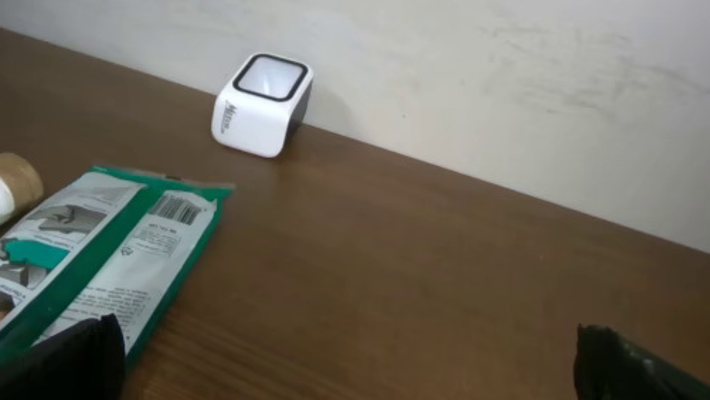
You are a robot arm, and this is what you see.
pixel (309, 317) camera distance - 34.4 cm.
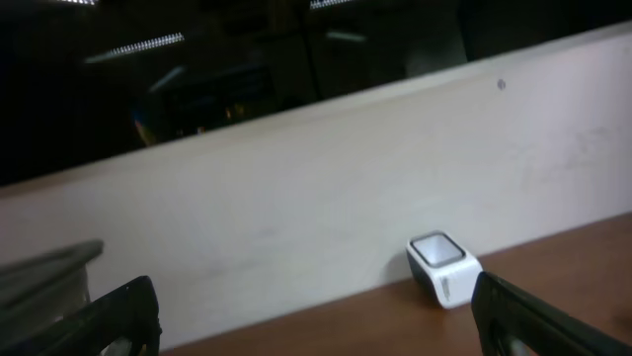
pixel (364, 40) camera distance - 62.6 cm.
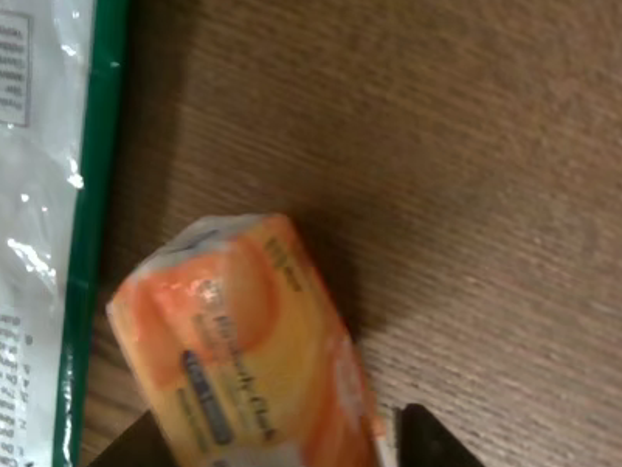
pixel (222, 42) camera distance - 11.6 cm.
